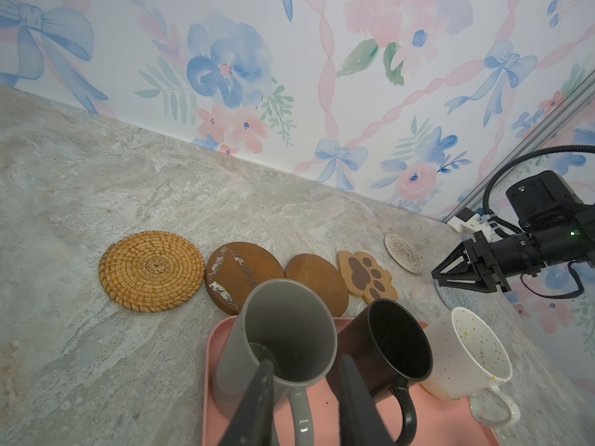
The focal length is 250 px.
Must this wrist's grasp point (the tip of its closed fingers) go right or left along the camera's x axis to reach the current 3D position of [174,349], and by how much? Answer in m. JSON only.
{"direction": "left", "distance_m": 0.125}

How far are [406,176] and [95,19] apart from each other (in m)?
0.72

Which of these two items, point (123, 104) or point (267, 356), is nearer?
point (267, 356)

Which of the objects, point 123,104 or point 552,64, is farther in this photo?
point 552,64

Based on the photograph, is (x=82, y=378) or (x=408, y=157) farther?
(x=408, y=157)

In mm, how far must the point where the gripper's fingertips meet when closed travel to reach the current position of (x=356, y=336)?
188

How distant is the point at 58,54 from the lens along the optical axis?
1.344 feet

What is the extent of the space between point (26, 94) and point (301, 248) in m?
0.49

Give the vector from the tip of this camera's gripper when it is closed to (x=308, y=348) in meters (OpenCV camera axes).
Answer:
(0.010, 0.056, 0.137)

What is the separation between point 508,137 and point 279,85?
0.66 m

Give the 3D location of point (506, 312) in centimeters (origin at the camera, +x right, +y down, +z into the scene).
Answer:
(51.9, 20.6, 60.3)

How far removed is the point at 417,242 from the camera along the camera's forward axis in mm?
641

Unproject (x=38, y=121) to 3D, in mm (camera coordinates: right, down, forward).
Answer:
(-378, -139, 377)

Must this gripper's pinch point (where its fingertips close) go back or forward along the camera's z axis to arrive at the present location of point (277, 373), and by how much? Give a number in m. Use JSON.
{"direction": "forward", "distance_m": 0.174}

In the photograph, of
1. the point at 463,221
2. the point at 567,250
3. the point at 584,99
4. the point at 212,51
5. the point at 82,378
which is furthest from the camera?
the point at 584,99

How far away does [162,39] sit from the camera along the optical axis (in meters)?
0.42

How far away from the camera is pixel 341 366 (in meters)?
0.09

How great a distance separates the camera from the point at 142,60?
434 mm

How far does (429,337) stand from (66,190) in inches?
20.03

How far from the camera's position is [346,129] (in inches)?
23.24

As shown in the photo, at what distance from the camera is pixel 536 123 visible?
2.228 feet

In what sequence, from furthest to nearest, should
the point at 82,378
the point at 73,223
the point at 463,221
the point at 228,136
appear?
1. the point at 228,136
2. the point at 463,221
3. the point at 73,223
4. the point at 82,378

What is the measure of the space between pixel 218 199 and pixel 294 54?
0.29 meters

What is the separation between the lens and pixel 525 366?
0.49 meters

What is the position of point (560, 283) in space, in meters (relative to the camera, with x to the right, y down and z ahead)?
(0.654, 0.141, 0.603)

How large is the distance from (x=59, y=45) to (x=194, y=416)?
53.6 cm

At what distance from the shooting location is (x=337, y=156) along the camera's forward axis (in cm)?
63.0
